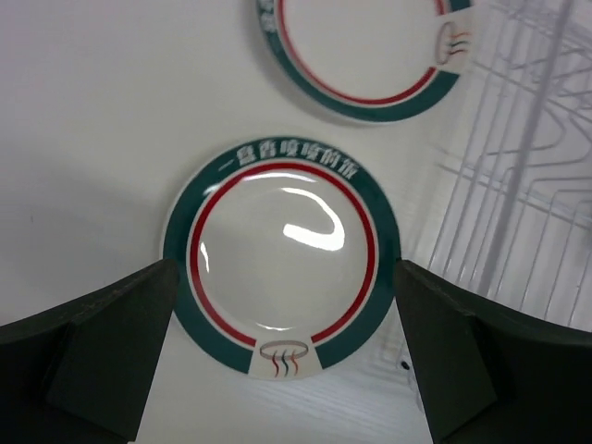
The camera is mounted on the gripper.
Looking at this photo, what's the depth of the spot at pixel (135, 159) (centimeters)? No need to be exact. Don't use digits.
twenty-nine centimetres
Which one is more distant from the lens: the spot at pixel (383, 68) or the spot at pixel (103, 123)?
the spot at pixel (383, 68)
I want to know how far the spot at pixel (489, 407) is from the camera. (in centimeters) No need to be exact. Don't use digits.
eight centimetres
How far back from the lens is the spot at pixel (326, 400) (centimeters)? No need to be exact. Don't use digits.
thirty-two centimetres
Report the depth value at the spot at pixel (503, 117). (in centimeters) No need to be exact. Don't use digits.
thirty-six centimetres
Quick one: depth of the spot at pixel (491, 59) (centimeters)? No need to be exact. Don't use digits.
thirty-six centimetres
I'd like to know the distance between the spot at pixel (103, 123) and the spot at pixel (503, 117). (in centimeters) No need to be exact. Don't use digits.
thirty-seven centimetres
